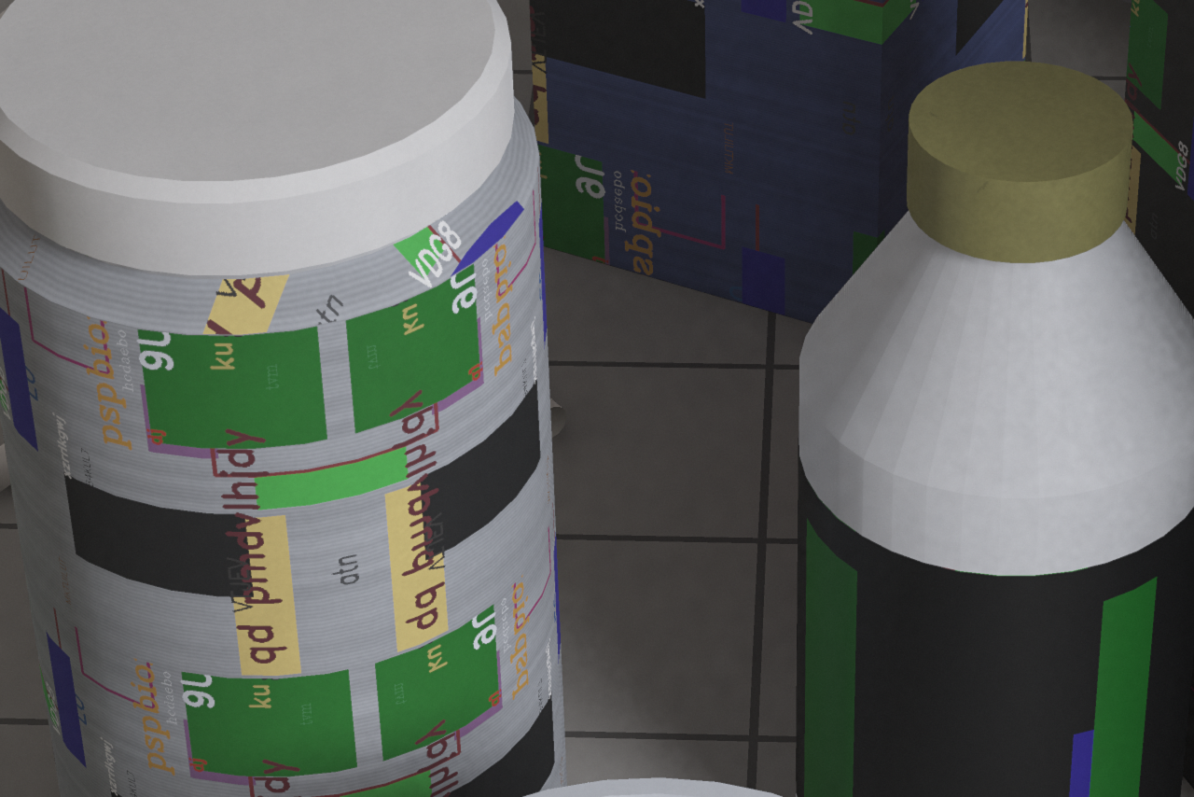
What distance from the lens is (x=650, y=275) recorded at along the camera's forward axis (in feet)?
2.29

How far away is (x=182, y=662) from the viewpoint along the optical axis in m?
0.50

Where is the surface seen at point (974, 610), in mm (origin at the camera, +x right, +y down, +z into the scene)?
(52, 29, 503)

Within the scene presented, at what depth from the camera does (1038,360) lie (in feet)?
1.60

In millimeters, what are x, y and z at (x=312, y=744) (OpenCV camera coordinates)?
(-40, 48, 506)

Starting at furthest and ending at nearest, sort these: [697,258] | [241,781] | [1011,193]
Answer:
[697,258] > [241,781] > [1011,193]

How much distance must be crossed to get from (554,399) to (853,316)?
169 millimetres

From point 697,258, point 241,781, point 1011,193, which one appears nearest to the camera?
point 1011,193

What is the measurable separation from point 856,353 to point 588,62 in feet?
0.61

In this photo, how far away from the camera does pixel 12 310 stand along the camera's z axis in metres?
0.48

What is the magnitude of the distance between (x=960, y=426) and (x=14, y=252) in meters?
0.13

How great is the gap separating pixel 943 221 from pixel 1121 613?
0.06 metres

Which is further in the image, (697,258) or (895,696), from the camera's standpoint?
(697,258)

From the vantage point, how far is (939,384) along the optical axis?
0.49m

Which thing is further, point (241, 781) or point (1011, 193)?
point (241, 781)

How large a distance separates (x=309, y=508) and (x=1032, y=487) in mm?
97

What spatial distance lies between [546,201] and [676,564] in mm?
99

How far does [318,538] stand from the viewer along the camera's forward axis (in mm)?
484

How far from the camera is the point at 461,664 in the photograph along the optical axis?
0.51 m

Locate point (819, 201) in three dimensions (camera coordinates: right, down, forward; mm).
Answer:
(41, -36, 666)

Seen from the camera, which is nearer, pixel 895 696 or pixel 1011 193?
pixel 1011 193

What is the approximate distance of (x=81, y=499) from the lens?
19.26 inches

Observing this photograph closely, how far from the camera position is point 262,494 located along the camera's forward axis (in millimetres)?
479
